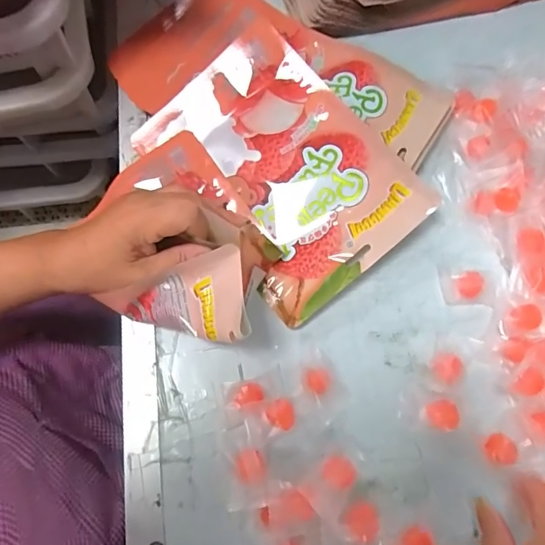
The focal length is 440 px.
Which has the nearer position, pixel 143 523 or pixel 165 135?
pixel 143 523

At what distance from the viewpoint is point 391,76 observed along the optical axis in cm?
39.0

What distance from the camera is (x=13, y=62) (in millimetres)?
374

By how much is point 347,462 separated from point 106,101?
40.7cm

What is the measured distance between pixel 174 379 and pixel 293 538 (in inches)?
5.20

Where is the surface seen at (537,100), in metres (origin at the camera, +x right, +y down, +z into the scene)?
(0.208, -0.135, 0.348)

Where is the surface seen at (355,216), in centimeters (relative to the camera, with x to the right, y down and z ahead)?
(6.6, -4.4, 35.4)

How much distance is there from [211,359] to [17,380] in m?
0.158

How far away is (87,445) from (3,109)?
29.0 cm

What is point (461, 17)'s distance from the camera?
1.441 feet

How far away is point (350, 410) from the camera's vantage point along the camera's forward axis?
12.52 inches

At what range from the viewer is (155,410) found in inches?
12.56

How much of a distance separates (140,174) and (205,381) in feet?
0.600

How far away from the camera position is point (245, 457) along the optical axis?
30.5cm

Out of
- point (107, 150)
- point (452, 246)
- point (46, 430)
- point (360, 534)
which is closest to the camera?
point (360, 534)

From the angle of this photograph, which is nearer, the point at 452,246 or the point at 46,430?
the point at 46,430

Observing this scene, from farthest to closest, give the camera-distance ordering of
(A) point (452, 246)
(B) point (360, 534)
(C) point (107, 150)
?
(C) point (107, 150)
(A) point (452, 246)
(B) point (360, 534)

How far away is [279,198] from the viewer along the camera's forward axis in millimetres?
365

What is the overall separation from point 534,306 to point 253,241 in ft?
0.717

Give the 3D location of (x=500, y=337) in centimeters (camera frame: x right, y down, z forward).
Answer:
(17.0, 4.8, 33.0)

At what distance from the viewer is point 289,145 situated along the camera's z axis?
0.369 metres

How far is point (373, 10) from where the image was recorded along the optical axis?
16.13 inches
